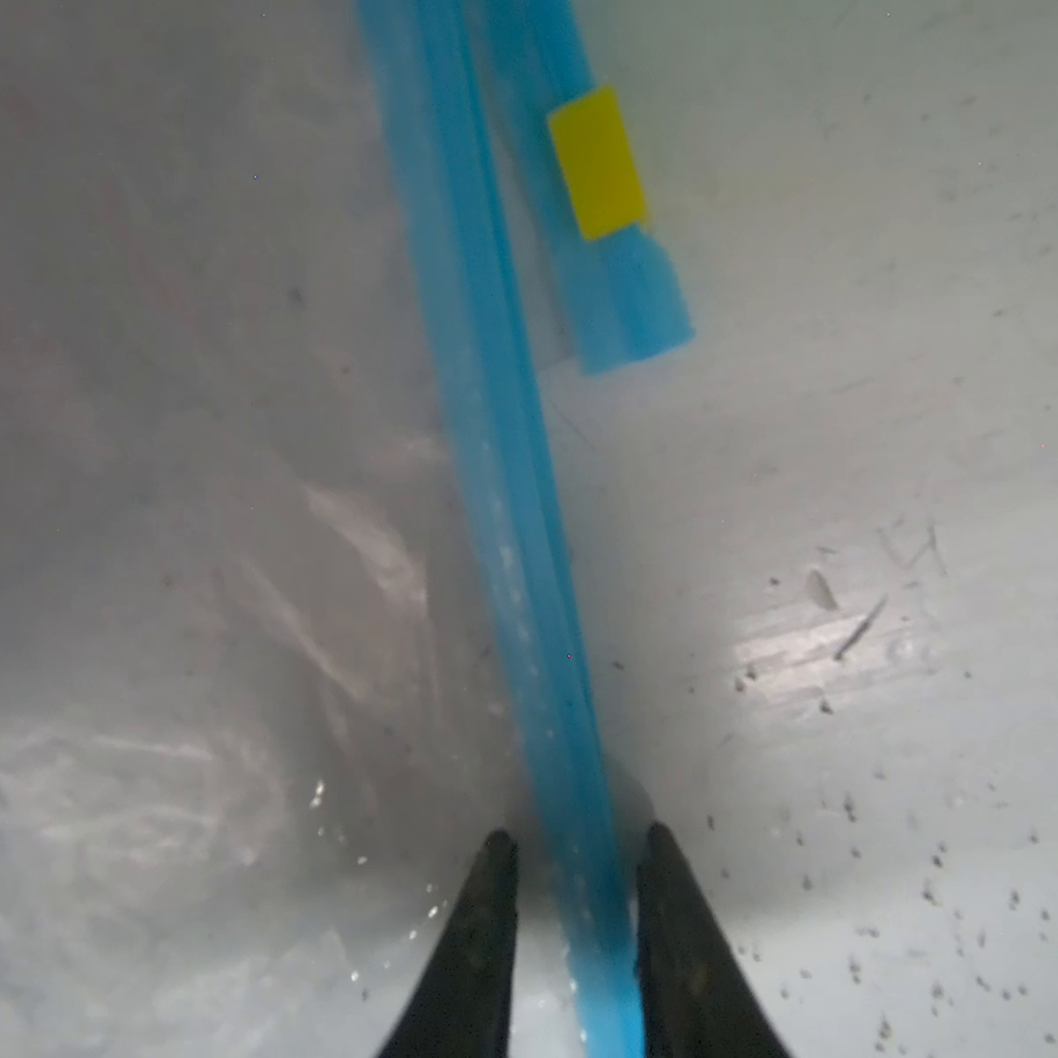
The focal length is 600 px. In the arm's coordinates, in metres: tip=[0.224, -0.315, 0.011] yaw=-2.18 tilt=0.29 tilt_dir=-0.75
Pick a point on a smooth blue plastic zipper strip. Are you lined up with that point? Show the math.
Smooth blue plastic zipper strip: at (417, 34)
Where the gripper would land: (576, 853)
Error right in the image ≈ -0.019 m
Error up in the image ≈ 0.108 m
Image right, in the arm's axes = (cos(yaw), sin(yaw)) = (cos(-2.18), sin(-2.18)) = (-0.572, -0.820)
Image up, in the arm's axes = (-sin(yaw), cos(yaw)) = (0.820, -0.572)
Move = error right * image right + error up * image up = -0.019 * (-0.572, -0.820) + 0.108 * (0.820, -0.572) = (0.099, -0.046) m
Goal = tip + move = (0.224, -0.315) + (0.099, -0.046) = (0.323, -0.361) m
Distance to move = sqrt(0.099^2 + (-0.046)^2) = 0.109 m
Lined up (within 0.02 m)? 0.109 >= 0.02, so no
